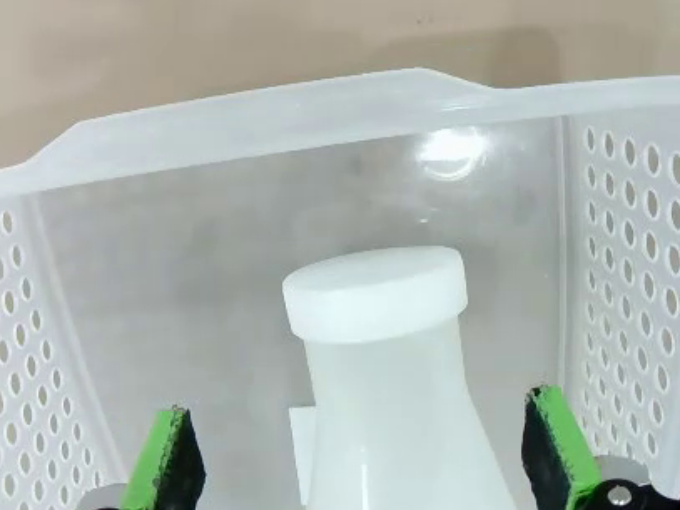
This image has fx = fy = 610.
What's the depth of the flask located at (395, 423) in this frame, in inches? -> Roughly 6.2 in.
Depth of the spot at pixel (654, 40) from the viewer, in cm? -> 17.7 cm.
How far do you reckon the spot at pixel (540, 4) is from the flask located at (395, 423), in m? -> About 0.134 m.
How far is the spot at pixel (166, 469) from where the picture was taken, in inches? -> The depth is 4.6 in.
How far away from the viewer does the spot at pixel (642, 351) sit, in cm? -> Its depth is about 16.5 cm.
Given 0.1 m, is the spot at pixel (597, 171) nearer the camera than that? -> no
